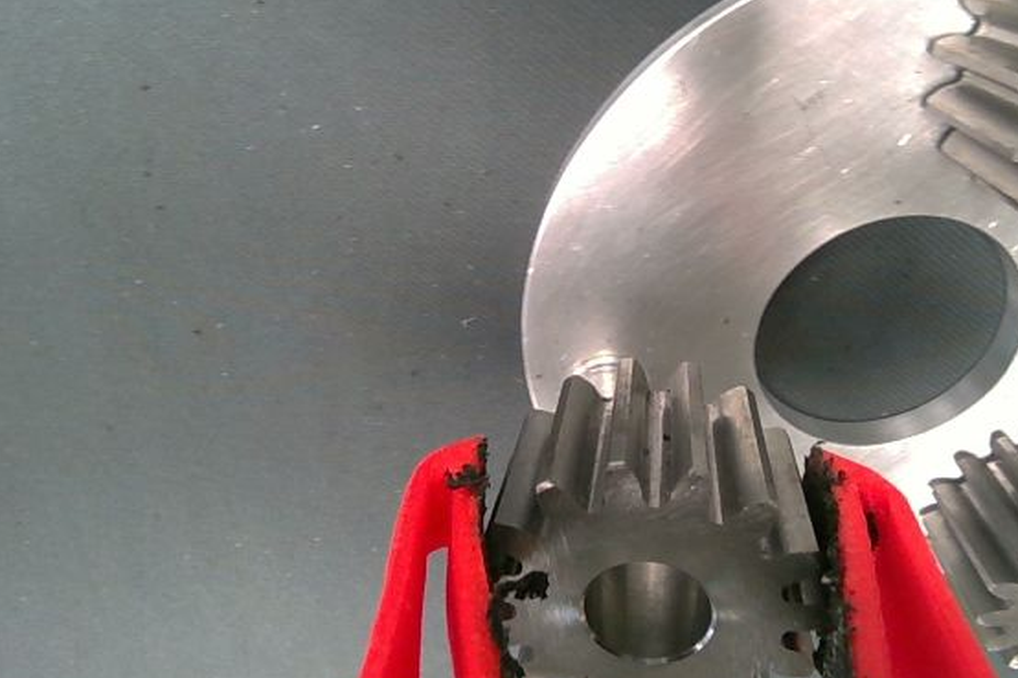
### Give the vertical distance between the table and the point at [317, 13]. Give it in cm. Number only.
0.0

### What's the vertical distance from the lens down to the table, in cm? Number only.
12.2

